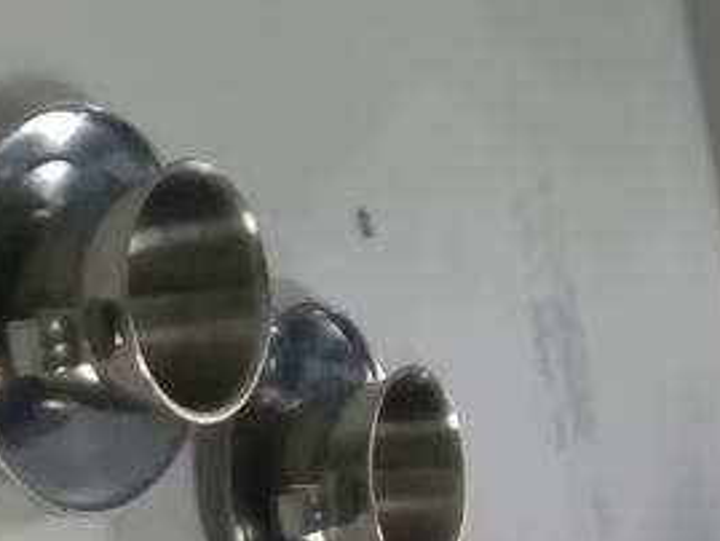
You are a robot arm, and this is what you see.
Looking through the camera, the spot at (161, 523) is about 432 millimeters away.
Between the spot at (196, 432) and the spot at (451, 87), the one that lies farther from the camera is the spot at (451, 87).
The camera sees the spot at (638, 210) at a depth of 810 millimeters.
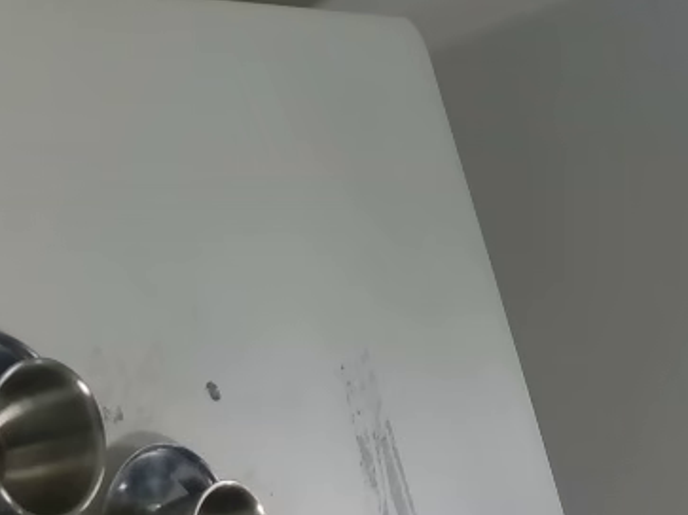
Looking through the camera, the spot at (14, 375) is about 419 millimeters away.
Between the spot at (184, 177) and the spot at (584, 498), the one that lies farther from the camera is the spot at (584, 498).
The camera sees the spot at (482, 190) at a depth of 1579 millimeters.
